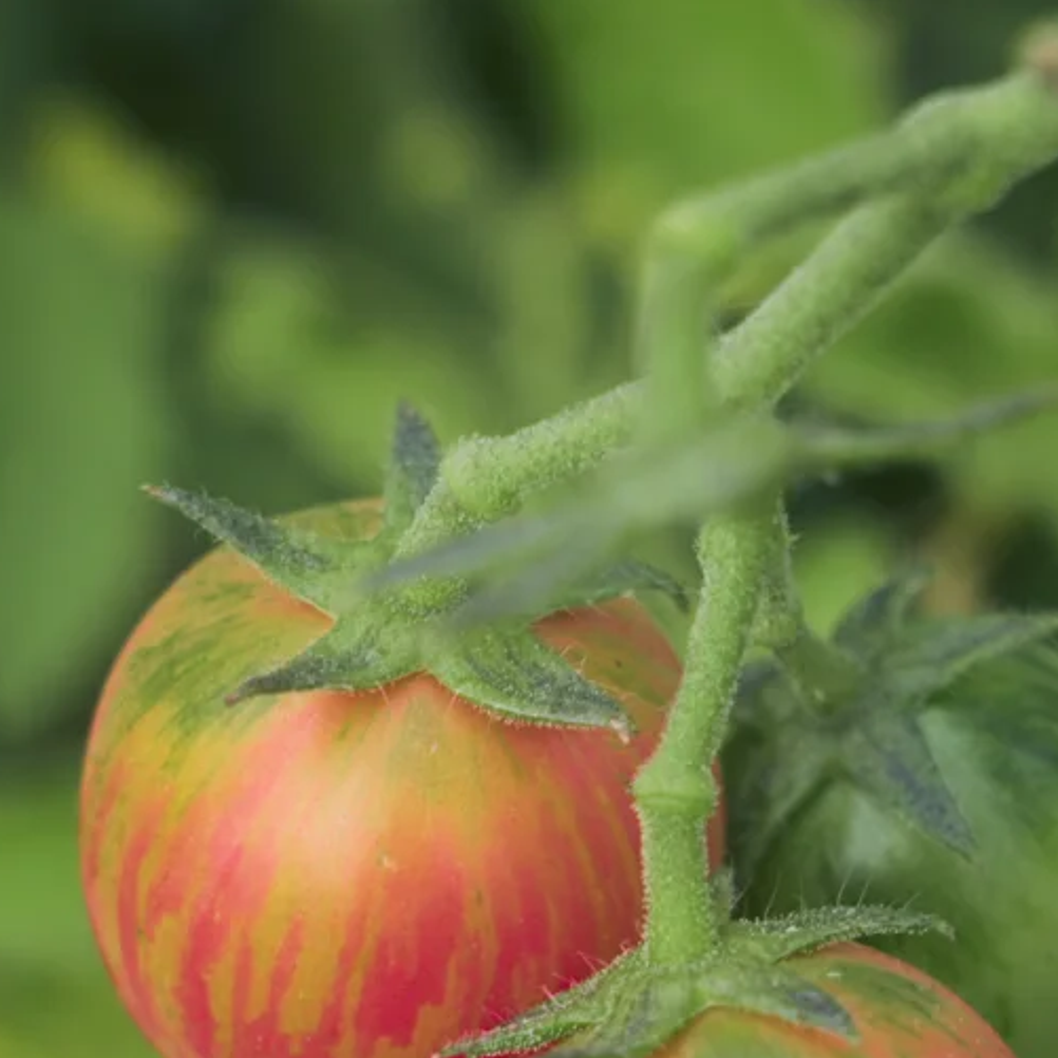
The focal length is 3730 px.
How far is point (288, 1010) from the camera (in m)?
0.221
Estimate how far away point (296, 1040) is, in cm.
22.2
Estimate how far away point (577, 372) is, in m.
0.439
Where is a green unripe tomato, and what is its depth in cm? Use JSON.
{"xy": [1016, 864], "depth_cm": 24.3}
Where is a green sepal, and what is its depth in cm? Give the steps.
Position in the image: (689, 991)
Edges: (440, 1054), (938, 919)
Span in pixels = √((938 − 440)² + (1054 − 919)²) = 516 px
Physical span ≈ 3.0 cm
Distance = focal length × physical span ÷ span in pixels = 3730 × 3.0 ÷ 516 = 21.7 cm
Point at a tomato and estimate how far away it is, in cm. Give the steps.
Position in the image: (353, 868)
Edges: (87, 792), (632, 938)
Span in pixels = √((632 − 87)² + (938 − 792)²) = 564 px
Physical span ≈ 3.3 cm
Distance = focal length × physical span ÷ span in pixels = 3730 × 3.3 ÷ 564 = 21.8 cm
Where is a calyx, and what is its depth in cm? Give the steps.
Position in the image: (410, 609)
Edges: (148, 490), (626, 714)
Span in pixels = √((626 − 148)² + (714 − 490)²) = 528 px
Physical span ≈ 3.1 cm
Distance = focal length × physical span ÷ span in pixels = 3730 × 3.1 ÷ 528 = 21.9 cm
